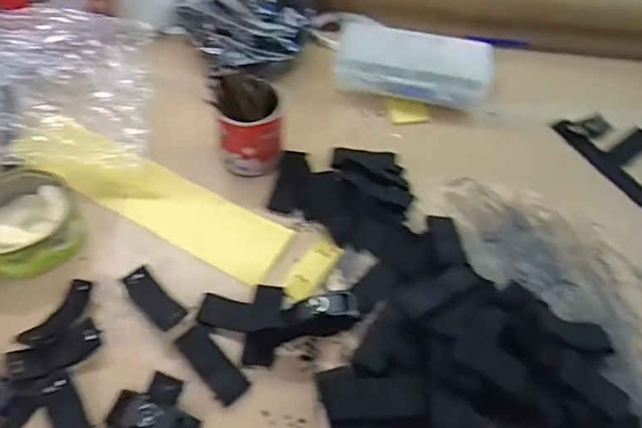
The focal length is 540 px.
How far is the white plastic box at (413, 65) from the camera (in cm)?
59.7
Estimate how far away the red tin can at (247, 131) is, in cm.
51.2
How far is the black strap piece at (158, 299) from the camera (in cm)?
42.9
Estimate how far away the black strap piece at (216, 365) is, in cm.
40.0
